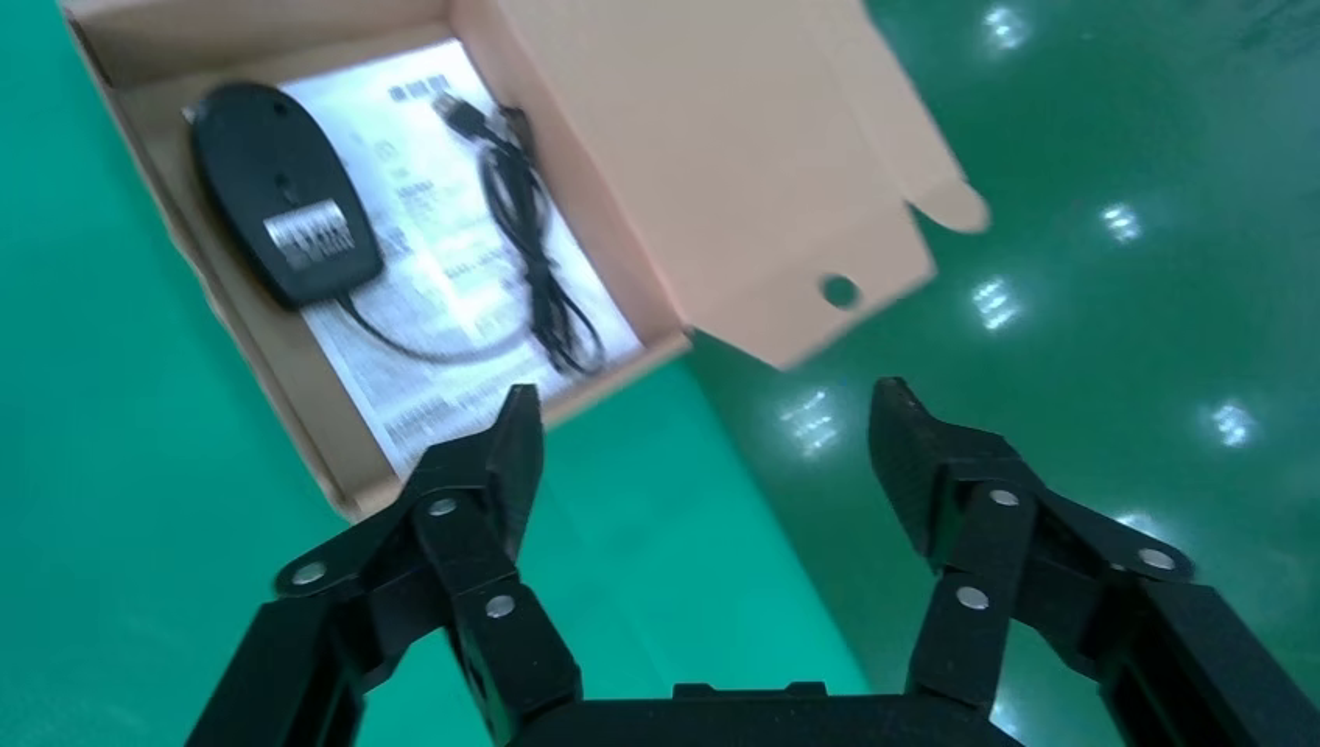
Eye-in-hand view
The real-world width of the mouse at (273, 175) is close to 6 centimetres.
Given the box at (744, 151) and the mouse at (273, 175), the farther one from the lens is the box.
The mouse at (273, 175) and the box at (744, 151) are 25 centimetres apart.
